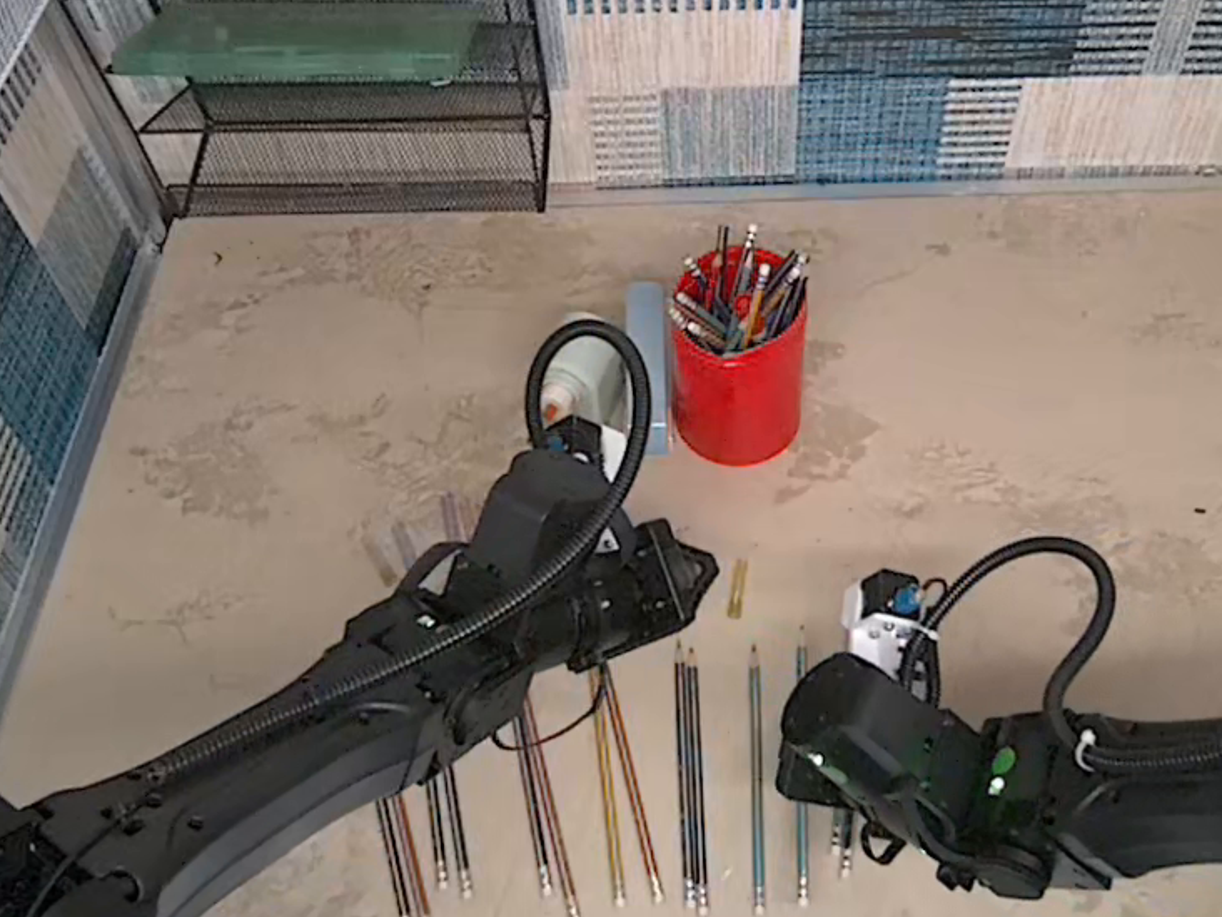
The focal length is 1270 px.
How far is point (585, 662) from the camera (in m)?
0.733
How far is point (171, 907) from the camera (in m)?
0.456
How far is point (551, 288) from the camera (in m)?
1.169
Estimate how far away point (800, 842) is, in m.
0.825
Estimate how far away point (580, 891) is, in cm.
83.2
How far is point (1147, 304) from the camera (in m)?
1.143
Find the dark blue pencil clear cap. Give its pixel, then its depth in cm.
(676, 655), 93.4 cm
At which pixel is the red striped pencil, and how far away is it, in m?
(418, 891), 0.831 m
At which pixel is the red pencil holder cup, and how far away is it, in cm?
(738, 311), 96.0 cm
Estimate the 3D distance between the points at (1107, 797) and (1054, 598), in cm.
38.6
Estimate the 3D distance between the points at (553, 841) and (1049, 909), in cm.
32.9
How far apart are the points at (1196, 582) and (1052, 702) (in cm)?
38.6
